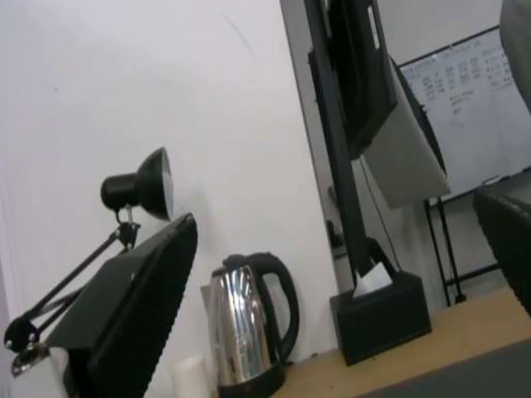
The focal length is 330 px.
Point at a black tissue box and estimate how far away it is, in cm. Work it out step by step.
Location: (378, 321)
Edges: (336, 333), (425, 299)
Span in pixels = √((425 − 336)² + (333 − 299)²) = 95 px
True span ≈ 20.7 cm
Distance from the camera = focal length × true span / span in pixels = 330 × 20.7 / 95 = 71.9 cm
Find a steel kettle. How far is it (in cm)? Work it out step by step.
Location: (249, 350)
Edges: (210, 335), (298, 327)
Span in pixels = √((298 − 210)² + (335 − 327)²) = 88 px
True span ≈ 19.5 cm
Distance from the camera = focal length × true span / span in pixels = 330 × 19.5 / 88 = 73.1 cm
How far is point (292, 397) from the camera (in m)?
0.662
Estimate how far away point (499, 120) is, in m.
2.671
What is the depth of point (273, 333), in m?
0.744
